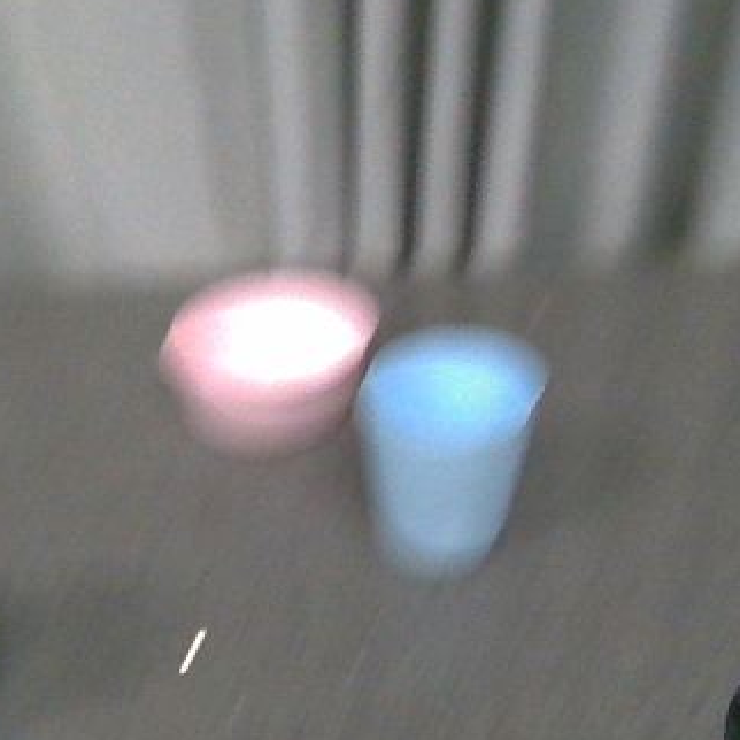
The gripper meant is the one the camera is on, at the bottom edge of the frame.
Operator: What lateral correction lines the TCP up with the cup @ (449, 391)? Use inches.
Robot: Maybe 3.0 in right.
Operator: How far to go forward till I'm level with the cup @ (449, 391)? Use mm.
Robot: Around 324 mm to go.
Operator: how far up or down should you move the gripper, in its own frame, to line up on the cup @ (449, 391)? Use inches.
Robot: It's 3.9 in down in the gripper's frame.
